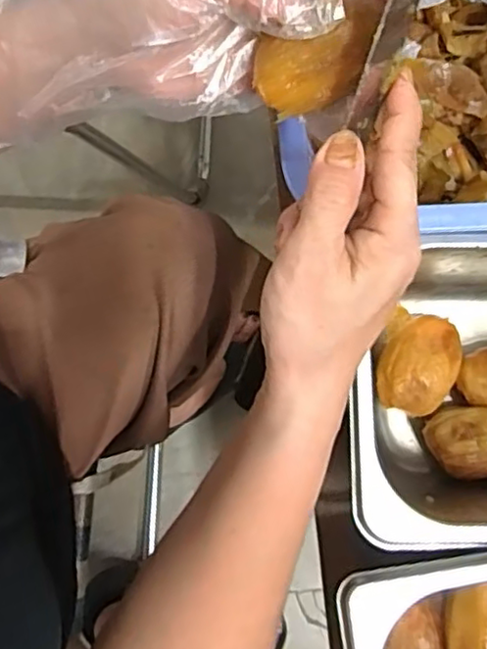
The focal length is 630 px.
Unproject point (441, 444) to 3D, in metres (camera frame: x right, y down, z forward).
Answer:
(0.120, 0.067, 0.392)

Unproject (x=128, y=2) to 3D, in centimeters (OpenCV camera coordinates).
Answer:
(-4.7, -13.2, 23.9)

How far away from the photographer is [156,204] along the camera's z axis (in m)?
0.469

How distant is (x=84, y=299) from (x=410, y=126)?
26.6cm

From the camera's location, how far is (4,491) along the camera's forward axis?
0.960 feet

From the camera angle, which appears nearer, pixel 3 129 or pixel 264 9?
pixel 264 9

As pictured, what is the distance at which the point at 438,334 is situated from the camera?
1.319 feet

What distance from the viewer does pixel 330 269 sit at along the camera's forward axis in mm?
238

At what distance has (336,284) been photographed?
0.240m

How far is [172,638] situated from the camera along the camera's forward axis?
0.982ft

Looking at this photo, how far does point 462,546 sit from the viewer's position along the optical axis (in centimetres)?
33.4

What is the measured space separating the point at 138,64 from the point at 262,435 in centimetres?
16.7

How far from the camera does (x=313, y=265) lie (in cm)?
23.9

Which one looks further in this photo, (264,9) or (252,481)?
(252,481)

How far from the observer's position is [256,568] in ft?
0.954

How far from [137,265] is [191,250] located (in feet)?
0.131

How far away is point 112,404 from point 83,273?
0.108 metres

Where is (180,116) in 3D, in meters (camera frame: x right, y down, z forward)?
(-0.030, -0.102, 0.293)

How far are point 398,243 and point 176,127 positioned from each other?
30.21 inches

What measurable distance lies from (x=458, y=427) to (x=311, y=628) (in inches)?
23.14

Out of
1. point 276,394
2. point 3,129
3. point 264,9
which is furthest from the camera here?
point 3,129

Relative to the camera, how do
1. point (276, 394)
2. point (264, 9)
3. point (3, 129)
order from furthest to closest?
point (3, 129) > point (276, 394) > point (264, 9)
